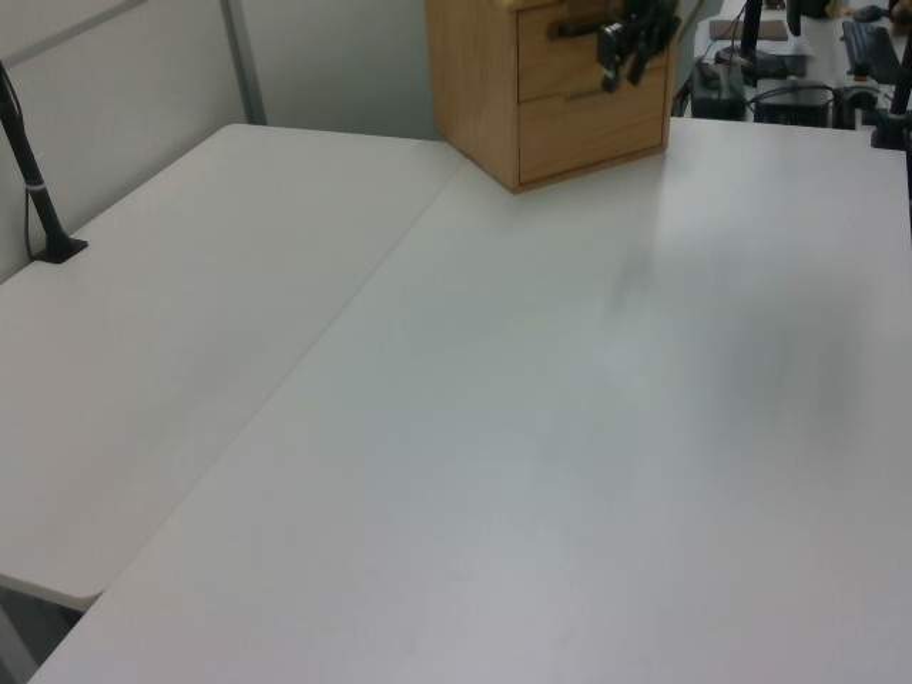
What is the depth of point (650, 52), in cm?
124.7
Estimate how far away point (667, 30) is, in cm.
124.0
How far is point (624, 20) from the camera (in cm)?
118.3
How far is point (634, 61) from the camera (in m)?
1.28
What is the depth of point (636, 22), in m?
1.18
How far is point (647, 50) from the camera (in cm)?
124.1
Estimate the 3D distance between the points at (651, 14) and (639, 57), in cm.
11.1
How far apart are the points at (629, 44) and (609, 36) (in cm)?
4.4
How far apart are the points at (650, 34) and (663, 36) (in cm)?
4.2
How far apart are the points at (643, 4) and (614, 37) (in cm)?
5.4
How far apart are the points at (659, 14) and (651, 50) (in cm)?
8.2
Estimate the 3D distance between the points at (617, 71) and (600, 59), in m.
0.03
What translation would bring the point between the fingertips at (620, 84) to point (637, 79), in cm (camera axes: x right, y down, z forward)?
2.5, -0.8, 0.0
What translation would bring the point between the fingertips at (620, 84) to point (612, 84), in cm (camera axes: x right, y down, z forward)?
-1.8, 0.8, -2.8
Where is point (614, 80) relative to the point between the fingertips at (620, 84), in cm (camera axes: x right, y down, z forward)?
-1.5, 0.4, -3.5
